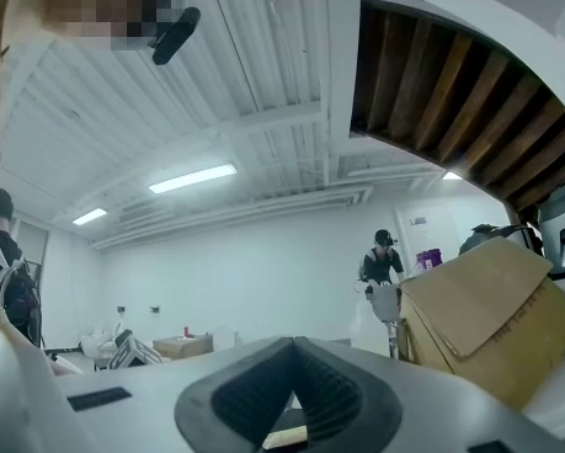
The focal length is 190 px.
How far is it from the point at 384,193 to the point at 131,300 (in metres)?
5.554

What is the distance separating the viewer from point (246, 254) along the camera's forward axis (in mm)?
3096

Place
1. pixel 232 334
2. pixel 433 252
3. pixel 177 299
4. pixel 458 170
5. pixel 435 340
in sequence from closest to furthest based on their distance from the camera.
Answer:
pixel 435 340, pixel 433 252, pixel 458 170, pixel 232 334, pixel 177 299

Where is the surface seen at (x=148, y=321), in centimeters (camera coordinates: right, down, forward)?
(-272.5, 182.9, 301.8)

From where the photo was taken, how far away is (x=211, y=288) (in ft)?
9.835

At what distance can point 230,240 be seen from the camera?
10.633ft

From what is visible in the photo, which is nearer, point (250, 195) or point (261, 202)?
point (261, 202)

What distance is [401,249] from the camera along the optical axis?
8.667ft

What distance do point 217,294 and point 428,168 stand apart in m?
3.983

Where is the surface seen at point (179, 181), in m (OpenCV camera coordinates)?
(-1.276, -0.568, 2.155)

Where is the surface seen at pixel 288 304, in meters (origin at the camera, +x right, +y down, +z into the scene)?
(0.084, 1.193, 2.678)

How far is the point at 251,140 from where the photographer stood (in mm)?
2207

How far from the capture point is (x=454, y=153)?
139.5cm

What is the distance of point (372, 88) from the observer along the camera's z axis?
1.419 meters

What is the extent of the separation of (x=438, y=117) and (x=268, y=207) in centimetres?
242.7

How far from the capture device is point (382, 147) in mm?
2002

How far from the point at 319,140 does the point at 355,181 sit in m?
0.790

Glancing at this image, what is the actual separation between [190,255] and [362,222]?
3.150 metres

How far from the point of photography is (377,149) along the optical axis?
2.046 m

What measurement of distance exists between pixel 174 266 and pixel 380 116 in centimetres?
398.1

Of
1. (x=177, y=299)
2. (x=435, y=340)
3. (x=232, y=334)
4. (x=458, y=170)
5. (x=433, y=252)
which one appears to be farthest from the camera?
(x=177, y=299)

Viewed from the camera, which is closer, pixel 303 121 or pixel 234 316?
pixel 303 121

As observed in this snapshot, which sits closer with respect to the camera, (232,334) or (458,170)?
(458,170)
